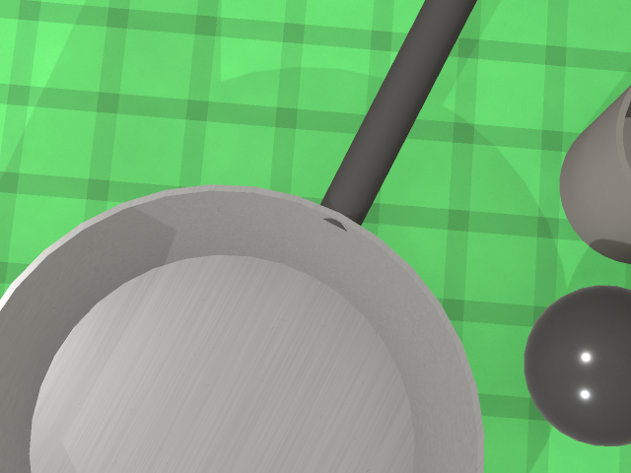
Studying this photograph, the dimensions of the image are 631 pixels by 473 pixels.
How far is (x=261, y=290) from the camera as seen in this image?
1.817 feet

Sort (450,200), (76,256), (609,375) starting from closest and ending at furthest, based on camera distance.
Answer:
(609,375) < (76,256) < (450,200)

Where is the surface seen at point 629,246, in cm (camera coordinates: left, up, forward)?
(-14.9, -0.5, 53.1)

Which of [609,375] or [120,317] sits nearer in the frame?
[609,375]

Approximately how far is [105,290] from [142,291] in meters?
0.018

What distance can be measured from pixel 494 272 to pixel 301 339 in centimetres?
10.3

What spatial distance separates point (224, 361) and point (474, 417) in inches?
4.95

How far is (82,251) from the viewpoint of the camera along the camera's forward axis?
52.3 centimetres

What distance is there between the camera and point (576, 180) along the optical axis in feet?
1.769

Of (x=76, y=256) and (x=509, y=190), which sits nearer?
(x=76, y=256)

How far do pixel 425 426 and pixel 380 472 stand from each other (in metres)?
0.032

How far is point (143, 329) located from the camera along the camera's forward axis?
54.9cm

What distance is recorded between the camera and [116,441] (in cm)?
54.0

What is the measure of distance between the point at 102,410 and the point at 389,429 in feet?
0.460

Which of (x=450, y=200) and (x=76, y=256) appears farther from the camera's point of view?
(x=450, y=200)

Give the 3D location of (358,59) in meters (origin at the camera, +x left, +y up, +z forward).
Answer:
(-0.022, 0.092, 0.580)

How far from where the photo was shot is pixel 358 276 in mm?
539

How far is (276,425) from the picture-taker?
1.782 feet

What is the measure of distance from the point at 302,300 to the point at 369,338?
0.125 ft

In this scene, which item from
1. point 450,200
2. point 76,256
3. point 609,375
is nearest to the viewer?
point 609,375

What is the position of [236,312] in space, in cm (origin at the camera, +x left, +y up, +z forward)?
(3.9, -3.8, 55.2)

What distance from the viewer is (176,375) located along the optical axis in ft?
1.790

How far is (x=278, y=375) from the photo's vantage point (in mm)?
547
